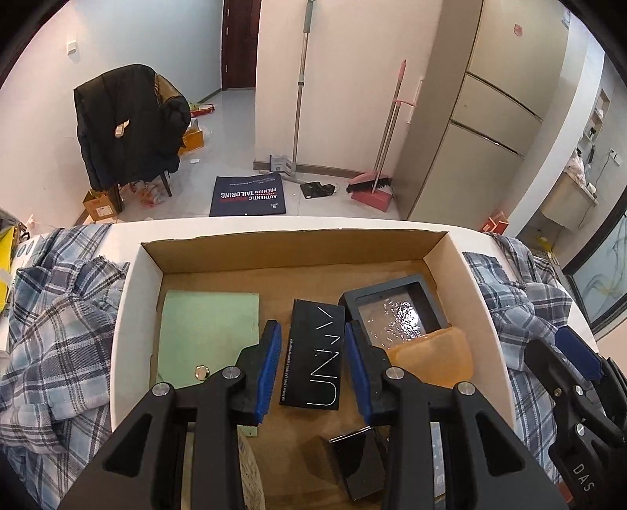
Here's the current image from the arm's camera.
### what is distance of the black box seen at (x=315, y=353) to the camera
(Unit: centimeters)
13.5 centimeters

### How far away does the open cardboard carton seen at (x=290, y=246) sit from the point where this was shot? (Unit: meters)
0.165 meters

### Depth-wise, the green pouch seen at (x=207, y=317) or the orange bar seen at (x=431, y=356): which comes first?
the orange bar

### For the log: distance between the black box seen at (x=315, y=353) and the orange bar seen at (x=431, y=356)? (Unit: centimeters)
6.9 centimeters

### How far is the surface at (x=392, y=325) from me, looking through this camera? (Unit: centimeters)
15.5 centimeters

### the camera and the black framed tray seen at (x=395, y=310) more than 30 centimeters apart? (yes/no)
no

